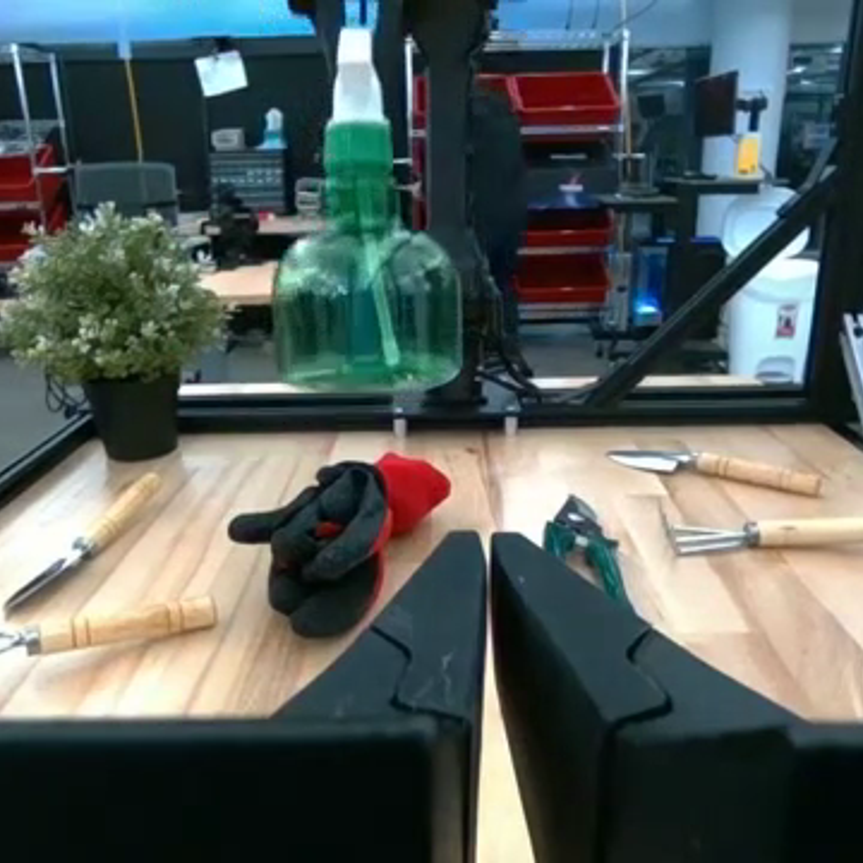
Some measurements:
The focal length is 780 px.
Please provide the camera-relative position of the bushy green plant as an (x, y, z) triple in m, using the convention x right, y down, z forward. -> (-0.244, -0.094, 0.616)
Using a camera-centered coordinate system with x right, y down, z forward, where is the bottle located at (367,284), in m? -> (-0.021, -0.065, 0.329)
